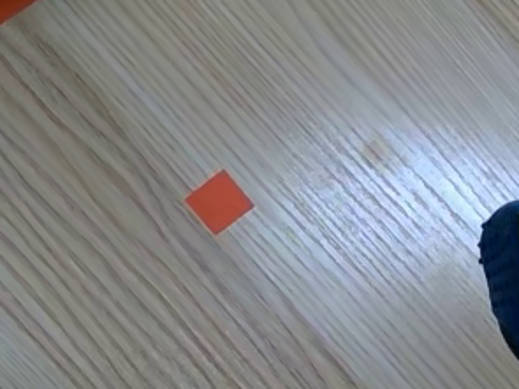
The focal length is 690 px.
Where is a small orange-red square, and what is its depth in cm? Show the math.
Position in the image: (219, 201)
Edges: (199, 218), (239, 186)
Span in pixels = √((239 - 199)² + (218 - 186)²) = 51 px
True span ≈ 2.0 cm
Distance = focal length · true span / span in pixels = 690 · 2.0 / 51 = 27.1 cm
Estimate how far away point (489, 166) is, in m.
0.307
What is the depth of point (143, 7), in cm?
27.7
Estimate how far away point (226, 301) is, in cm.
26.7
